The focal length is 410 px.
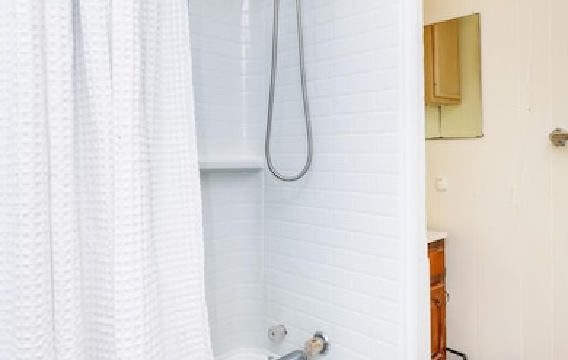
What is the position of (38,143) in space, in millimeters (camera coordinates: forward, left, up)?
(686, 360, 58)

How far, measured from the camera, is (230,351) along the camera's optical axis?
5.16ft

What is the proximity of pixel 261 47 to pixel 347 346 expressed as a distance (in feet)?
3.52

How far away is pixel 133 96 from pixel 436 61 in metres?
1.55

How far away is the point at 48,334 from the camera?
70cm

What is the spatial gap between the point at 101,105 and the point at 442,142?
1647 millimetres

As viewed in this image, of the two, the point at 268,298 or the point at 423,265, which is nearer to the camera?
the point at 423,265

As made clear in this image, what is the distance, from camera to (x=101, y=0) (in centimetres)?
71

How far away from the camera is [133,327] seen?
0.72 m

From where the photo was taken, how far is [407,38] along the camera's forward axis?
1.06m

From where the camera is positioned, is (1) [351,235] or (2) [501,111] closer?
(1) [351,235]

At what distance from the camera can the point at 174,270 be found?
2.64 ft

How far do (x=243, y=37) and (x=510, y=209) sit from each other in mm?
1336

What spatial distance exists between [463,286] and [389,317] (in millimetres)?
953

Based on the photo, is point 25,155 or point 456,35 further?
point 456,35

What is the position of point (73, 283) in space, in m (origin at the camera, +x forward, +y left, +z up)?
(0.71, 0.32, -0.16)

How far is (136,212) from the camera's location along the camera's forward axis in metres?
0.73

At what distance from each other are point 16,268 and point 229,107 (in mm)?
948

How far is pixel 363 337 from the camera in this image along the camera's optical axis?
1.22 metres

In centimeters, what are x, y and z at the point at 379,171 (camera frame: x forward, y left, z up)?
(115, -28, 3)

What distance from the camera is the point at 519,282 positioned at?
1.65 metres

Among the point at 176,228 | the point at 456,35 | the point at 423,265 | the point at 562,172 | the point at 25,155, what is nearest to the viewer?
the point at 25,155

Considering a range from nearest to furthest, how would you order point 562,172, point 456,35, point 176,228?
point 176,228 < point 562,172 < point 456,35
